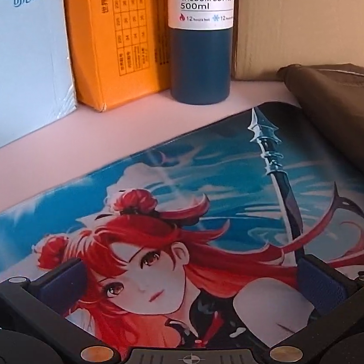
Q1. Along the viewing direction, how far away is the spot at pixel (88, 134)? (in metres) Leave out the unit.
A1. 0.284

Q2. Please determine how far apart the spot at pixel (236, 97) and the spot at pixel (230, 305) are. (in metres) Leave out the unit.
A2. 0.254

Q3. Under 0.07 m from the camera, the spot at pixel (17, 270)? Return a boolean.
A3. False

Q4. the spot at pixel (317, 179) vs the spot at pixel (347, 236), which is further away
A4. spot at pixel (317, 179)

